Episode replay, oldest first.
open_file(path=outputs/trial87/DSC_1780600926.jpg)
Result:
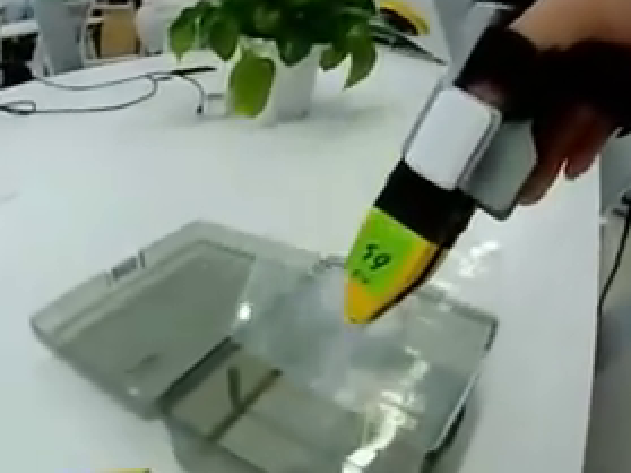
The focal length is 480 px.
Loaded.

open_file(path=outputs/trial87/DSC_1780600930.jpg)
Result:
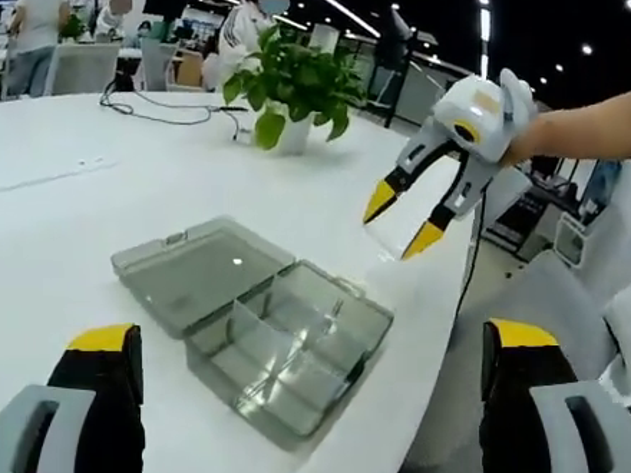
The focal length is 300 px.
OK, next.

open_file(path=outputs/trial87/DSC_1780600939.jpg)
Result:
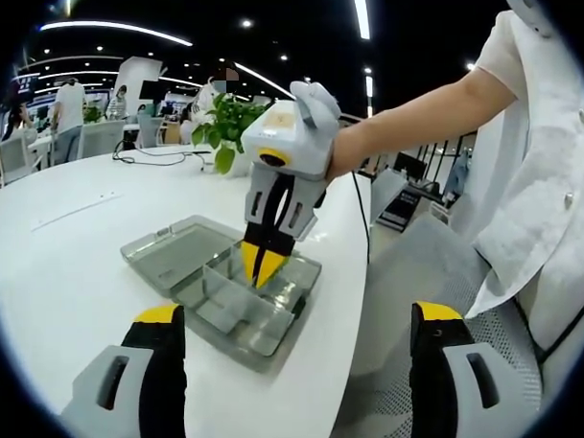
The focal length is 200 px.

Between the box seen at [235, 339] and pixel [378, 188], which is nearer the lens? the box seen at [235, 339]
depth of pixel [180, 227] approx. 293mm
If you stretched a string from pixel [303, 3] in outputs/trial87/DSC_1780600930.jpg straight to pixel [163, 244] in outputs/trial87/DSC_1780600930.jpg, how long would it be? approx. 5714mm
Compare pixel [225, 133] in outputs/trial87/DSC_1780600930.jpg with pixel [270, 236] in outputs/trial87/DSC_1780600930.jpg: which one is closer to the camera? pixel [270, 236] in outputs/trial87/DSC_1780600930.jpg
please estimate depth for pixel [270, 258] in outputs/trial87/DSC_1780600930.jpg approx. 334mm
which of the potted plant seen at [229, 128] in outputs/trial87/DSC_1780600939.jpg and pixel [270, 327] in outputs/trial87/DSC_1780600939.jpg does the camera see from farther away the potted plant seen at [229, 128] in outputs/trial87/DSC_1780600939.jpg
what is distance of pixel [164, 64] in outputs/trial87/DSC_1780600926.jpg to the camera approx. 1123mm
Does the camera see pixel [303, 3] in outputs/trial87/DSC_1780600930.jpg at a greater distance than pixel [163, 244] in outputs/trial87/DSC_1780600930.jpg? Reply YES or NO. YES
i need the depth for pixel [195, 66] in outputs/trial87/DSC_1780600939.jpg approx. 3635mm
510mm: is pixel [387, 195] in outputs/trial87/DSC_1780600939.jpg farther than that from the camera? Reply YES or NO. YES
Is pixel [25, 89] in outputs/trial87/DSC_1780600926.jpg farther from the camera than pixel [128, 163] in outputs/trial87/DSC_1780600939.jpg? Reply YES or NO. YES
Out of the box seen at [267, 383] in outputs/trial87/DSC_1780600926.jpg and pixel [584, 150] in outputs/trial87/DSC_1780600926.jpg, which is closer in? pixel [584, 150] in outputs/trial87/DSC_1780600926.jpg
